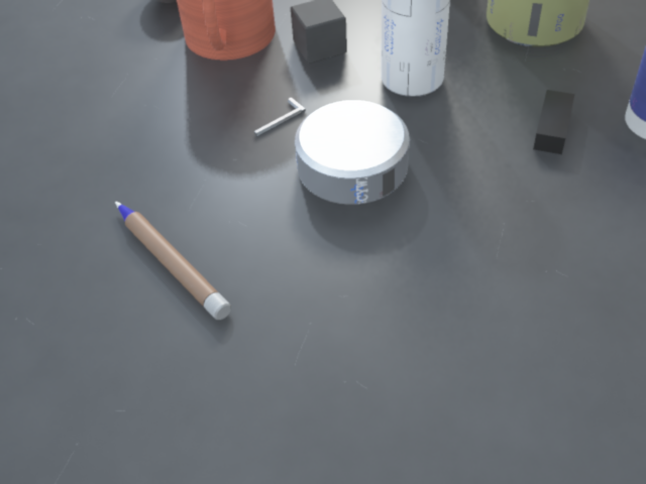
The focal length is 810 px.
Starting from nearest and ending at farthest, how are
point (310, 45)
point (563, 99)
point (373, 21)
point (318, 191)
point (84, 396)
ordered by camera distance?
point (84, 396) < point (318, 191) < point (563, 99) < point (310, 45) < point (373, 21)

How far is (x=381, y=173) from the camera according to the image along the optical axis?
57.6cm

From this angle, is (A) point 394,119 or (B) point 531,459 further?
(A) point 394,119

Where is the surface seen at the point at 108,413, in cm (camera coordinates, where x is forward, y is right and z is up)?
(49.2, -13.1, -10.5)

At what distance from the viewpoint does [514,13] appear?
692 millimetres

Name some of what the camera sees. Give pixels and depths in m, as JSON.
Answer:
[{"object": "hex key", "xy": [283, 118], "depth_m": 0.659}, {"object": "marker", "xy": [176, 263], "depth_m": 0.551}, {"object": "block", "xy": [319, 29], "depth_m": 0.691}]

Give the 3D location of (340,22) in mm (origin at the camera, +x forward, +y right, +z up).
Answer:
(694, 15, 189)

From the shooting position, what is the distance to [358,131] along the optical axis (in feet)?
1.962

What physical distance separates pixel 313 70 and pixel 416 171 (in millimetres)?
155

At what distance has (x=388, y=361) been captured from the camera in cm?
50.7

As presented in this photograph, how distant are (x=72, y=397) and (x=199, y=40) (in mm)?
352

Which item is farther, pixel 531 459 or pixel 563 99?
pixel 563 99

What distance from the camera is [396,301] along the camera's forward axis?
0.537 meters

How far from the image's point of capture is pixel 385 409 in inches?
19.07

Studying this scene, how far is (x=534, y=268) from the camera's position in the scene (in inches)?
21.64

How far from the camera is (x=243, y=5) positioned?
2.257 ft

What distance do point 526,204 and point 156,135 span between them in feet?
0.981

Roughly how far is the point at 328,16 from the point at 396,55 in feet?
0.278
